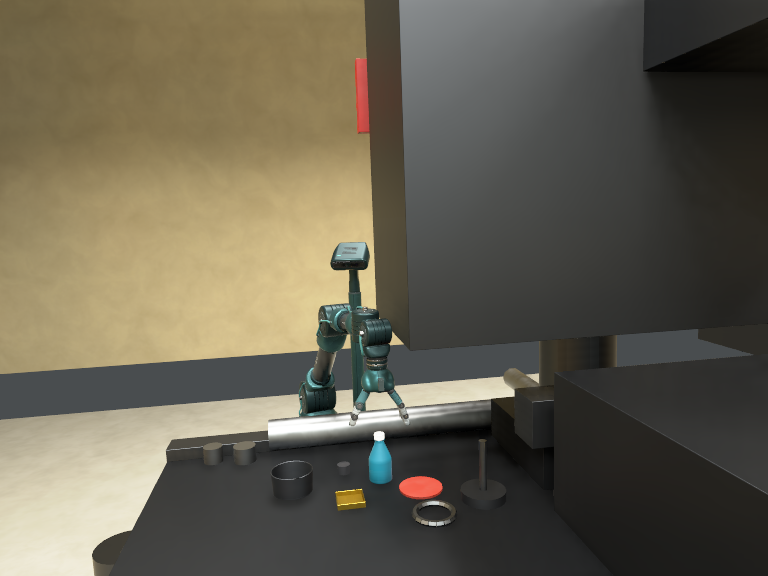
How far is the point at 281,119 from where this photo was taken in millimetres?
6770

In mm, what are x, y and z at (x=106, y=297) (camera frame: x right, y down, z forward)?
(-3345, 115, 6677)

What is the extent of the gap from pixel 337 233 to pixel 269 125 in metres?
1.547

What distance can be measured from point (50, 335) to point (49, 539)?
4.279 meters

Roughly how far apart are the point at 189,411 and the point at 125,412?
59.8cm

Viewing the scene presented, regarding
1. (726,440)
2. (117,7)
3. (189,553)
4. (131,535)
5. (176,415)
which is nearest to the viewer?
(726,440)

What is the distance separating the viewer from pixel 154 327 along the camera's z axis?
6.809m

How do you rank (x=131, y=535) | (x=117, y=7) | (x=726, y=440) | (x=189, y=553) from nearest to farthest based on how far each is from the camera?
(x=726, y=440) → (x=189, y=553) → (x=131, y=535) → (x=117, y=7)

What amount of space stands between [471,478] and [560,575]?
456 mm

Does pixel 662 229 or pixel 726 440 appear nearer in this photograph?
pixel 726 440

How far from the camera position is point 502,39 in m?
1.282

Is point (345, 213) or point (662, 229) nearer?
point (662, 229)

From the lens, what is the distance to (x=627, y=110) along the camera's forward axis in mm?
1353

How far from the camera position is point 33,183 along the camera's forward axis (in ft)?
20.998

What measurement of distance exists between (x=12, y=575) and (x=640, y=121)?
3.339 meters

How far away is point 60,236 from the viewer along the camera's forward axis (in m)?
6.513

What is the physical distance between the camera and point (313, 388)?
2.089m

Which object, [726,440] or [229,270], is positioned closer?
[726,440]

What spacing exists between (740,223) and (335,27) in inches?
247.47

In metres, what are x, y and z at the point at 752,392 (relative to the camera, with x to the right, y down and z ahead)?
(0.770, 0.218, 1.158)

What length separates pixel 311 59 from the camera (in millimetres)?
6746

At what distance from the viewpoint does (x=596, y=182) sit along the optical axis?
1.361 metres

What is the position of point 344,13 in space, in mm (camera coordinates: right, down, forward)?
(-481, -3343, 6747)
